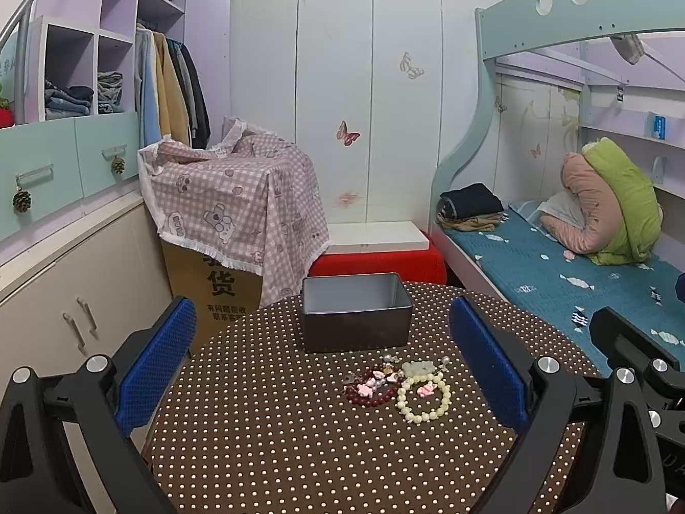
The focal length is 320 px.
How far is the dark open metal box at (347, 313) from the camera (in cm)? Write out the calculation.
Real size ≈ 14.5 cm
Edges: (299, 316), (413, 310)
Size in the image = √((413 − 299)² + (316 − 310)²) = 114 px
Distance = focal length × real size ÷ size in the image = 320 × 14.5 ÷ 114 = 40.7 cm
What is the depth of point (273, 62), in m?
1.53
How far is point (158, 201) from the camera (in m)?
0.96
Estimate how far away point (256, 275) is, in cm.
105.3
